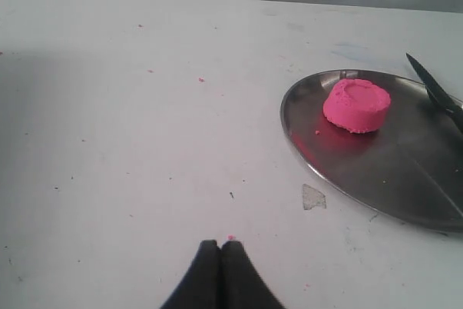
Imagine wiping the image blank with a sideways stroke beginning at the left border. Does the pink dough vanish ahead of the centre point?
No.
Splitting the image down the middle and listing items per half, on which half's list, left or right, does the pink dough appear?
Right.
